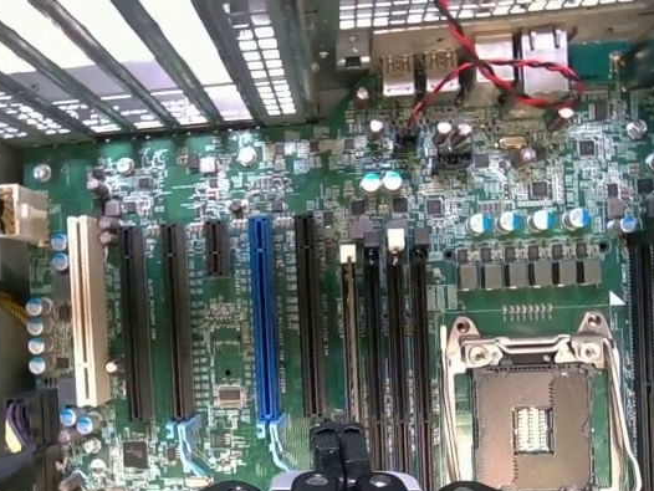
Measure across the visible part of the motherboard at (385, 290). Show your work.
Actual size ~ 27.4 cm
Edge pixels: (31, 290), (630, 291)
Apparent size = sqrt((630 - 31)**2 + (291 - 290)**2) = 599 px
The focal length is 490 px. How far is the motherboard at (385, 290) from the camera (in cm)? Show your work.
Distance from the camera = focal length * actual size / apparent size = 490 * 27.4 / 599 = 22.4 cm
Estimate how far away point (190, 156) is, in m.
0.225
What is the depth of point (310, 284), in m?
0.214
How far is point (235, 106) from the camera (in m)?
0.204
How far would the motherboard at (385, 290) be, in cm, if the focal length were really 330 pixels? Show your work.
Distance from the camera = focal length * actual size / apparent size = 330 * 27.4 / 599 = 15.1 cm
